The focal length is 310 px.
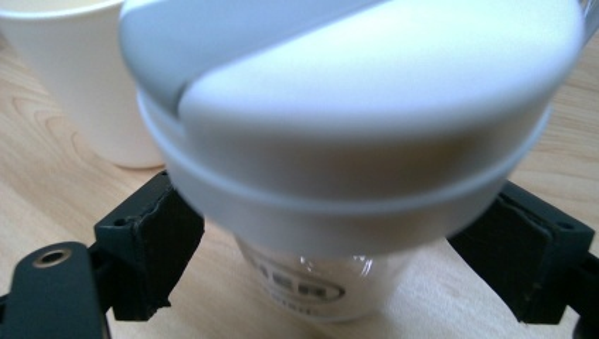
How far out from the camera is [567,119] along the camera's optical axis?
0.632 ft

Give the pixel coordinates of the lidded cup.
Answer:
[353,141]

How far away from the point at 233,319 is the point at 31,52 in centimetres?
14.1

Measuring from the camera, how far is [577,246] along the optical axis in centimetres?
6.2

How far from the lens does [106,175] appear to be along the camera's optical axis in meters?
0.180

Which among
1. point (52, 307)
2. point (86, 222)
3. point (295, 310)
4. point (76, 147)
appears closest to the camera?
point (52, 307)

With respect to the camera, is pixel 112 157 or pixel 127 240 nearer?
pixel 127 240

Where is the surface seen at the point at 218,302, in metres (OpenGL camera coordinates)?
(-0.035, -0.058, -0.133)

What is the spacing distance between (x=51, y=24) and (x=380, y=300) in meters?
0.172

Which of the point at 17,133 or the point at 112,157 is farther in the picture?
the point at 17,133

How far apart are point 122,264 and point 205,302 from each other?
3.16 inches

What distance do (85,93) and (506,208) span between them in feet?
0.551

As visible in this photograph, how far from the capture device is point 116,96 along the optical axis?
143 mm

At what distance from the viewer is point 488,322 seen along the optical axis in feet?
0.408

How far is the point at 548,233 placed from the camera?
62 mm

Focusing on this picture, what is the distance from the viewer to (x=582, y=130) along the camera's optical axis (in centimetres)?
18.7

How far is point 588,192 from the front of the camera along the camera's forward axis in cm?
15.9

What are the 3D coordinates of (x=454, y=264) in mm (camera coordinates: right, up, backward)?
(71, -44, -139)
